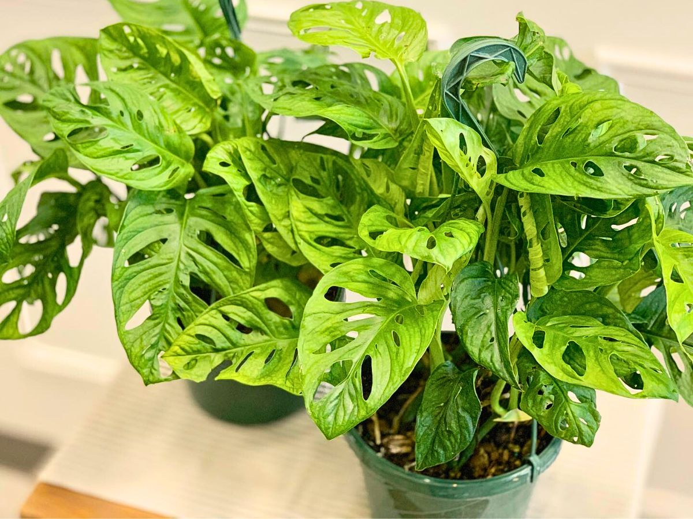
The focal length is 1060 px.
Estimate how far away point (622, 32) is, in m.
1.097
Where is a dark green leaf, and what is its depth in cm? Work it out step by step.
Location: (446, 416)
Endpoints: (431, 466), (458, 370)
Apparent span = sqrt((458 - 431)^2 + (466 - 370)^2) = 100 px
Physical span ≈ 7.0 cm
Depth = focal length * physical span / apparent span = 1060 * 7.0 / 100 = 74.2 cm
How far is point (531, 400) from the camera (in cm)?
72.1
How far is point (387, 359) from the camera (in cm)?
69.5
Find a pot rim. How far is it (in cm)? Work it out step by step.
Location: (455, 484)
Endpoints: (361, 461), (544, 469)
Apparent span = sqrt((544 - 361)^2 + (469 - 461)^2) = 183 px
Physical span ≈ 14.0 cm
Depth = focal length * physical span / apparent span = 1060 * 14.0 / 183 = 81.1 cm
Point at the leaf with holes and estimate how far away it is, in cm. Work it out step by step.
Location: (176, 266)
Endpoints: (127, 355), (219, 186)
Apparent span = sqrt((219 - 127)^2 + (355 - 186)^2) = 192 px
Physical span ≈ 14.6 cm
Depth = focal length * physical span / apparent span = 1060 * 14.6 / 192 = 80.6 cm
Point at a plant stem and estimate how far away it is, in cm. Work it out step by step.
Location: (495, 227)
Endpoints: (486, 260), (503, 186)
Apparent span = sqrt((503 - 486)^2 + (260 - 186)^2) = 76 px
Physical span ≈ 5.4 cm
Depth = focal length * physical span / apparent span = 1060 * 5.4 / 76 = 75.3 cm
